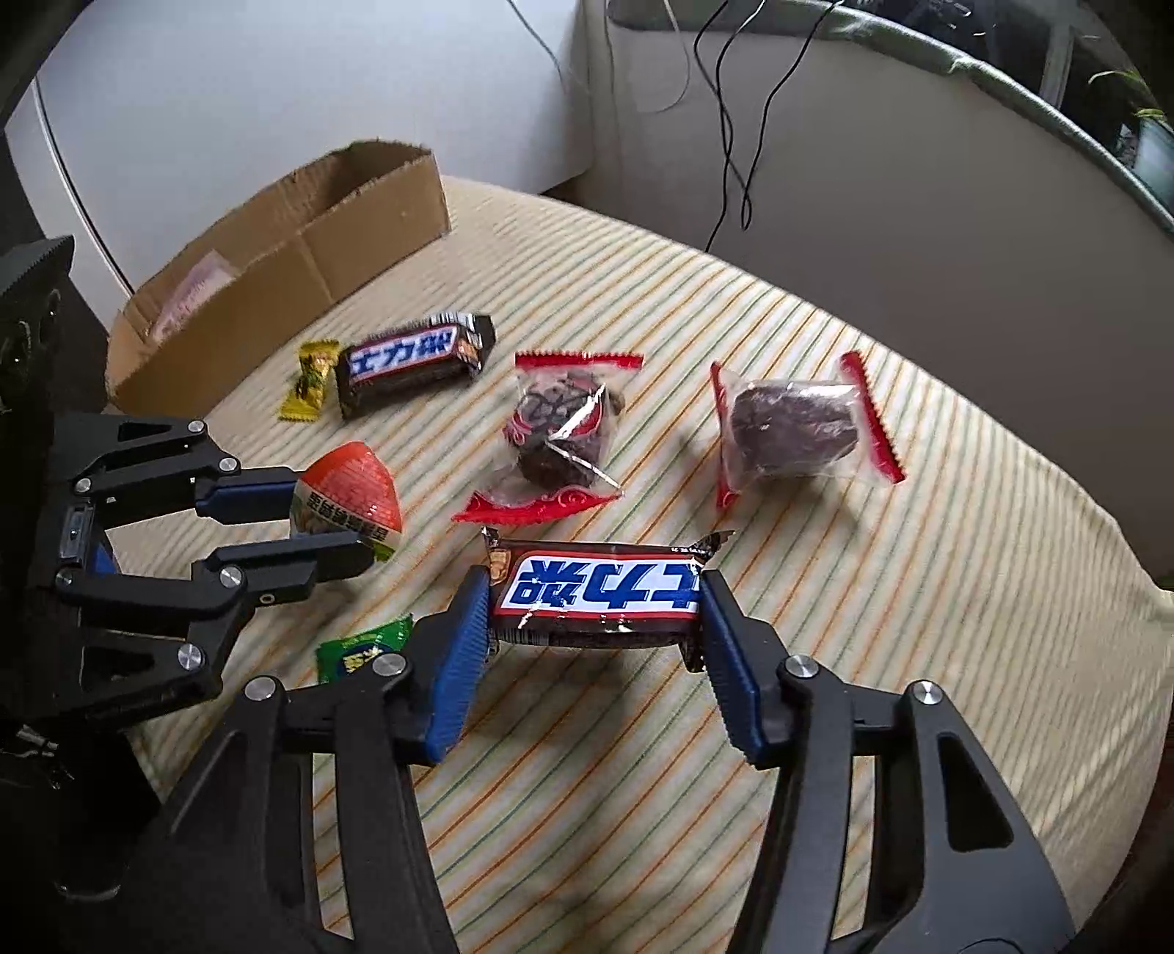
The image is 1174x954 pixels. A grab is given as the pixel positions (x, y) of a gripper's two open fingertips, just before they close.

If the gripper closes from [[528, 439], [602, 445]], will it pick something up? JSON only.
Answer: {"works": false, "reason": "too_narrow"}

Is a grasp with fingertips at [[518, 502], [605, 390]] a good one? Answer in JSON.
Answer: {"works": false, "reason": "too_narrow"}

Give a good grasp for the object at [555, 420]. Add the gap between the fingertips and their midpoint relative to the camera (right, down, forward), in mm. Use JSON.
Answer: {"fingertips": [[491, 434], [643, 451]], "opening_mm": 60, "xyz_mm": [-10, -8, 172]}

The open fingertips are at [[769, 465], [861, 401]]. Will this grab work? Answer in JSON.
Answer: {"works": false, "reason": "finger_hits_object"}

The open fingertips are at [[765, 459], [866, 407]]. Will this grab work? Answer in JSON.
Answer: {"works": false, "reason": "finger_hits_object"}

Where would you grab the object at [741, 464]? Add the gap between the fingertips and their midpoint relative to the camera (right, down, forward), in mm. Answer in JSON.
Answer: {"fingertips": [[806, 374], [834, 498]], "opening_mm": 62, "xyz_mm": [94, -13, 168]}

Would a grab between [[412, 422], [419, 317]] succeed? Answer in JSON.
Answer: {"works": true}

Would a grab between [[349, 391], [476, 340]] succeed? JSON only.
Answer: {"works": false, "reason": "too_narrow"}

